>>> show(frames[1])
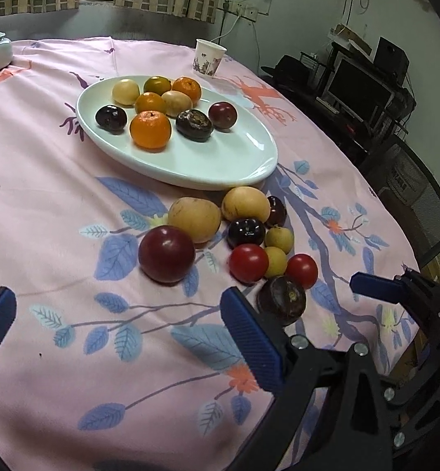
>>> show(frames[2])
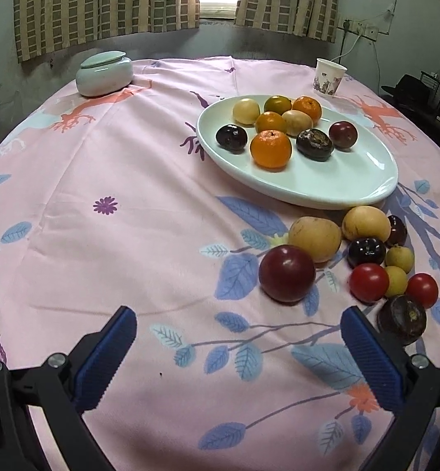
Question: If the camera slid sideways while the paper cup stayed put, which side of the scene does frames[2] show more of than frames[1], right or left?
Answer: left

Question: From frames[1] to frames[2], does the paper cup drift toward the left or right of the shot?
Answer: right

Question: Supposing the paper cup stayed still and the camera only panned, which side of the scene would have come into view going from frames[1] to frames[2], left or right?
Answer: left

